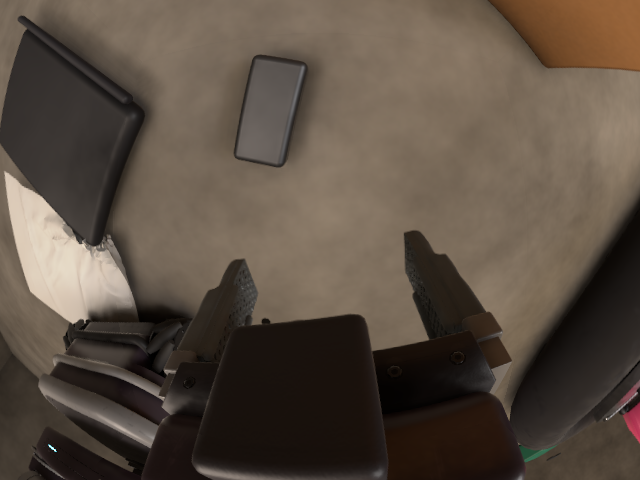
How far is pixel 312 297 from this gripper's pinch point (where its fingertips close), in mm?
253

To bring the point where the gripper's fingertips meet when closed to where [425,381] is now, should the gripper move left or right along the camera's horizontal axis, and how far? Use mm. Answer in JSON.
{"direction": "right", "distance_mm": 23}

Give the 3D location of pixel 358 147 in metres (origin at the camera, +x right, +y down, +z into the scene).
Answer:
(0.045, -0.109, 0.295)

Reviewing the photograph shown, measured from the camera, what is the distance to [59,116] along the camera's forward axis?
22.2 centimetres

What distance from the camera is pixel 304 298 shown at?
15.77 inches

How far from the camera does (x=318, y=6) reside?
0.215 metres

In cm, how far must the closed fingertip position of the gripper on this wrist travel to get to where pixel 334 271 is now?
22.1

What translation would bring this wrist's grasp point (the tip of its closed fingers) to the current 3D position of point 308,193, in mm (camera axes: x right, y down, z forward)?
(-18, -73, 165)

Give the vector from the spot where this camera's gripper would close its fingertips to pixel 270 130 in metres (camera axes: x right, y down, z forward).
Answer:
(-0.055, -0.129, 0.097)

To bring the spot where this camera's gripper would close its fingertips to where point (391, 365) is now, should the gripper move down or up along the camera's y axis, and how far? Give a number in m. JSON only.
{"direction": "down", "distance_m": 0.018}

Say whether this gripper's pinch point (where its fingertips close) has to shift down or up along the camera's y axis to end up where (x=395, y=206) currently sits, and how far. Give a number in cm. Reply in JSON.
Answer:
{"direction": "up", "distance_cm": 5.8}

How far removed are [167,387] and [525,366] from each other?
854 mm

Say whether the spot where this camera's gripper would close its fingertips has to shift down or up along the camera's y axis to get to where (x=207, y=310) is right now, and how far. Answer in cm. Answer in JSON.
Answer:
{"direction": "down", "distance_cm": 1.8}

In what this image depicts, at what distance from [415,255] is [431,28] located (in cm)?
28.5

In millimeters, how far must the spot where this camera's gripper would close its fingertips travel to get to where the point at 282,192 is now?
187

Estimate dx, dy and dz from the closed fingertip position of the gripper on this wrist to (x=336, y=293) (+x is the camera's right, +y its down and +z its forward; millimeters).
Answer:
(21, 66, 237)

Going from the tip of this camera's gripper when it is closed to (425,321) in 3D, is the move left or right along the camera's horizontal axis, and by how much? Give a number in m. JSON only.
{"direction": "right", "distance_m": 0.046}

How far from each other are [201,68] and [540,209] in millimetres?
528

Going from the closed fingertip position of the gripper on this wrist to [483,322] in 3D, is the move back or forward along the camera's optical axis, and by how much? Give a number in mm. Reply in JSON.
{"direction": "back", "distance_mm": 82}

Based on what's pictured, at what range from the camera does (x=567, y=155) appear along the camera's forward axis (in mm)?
275
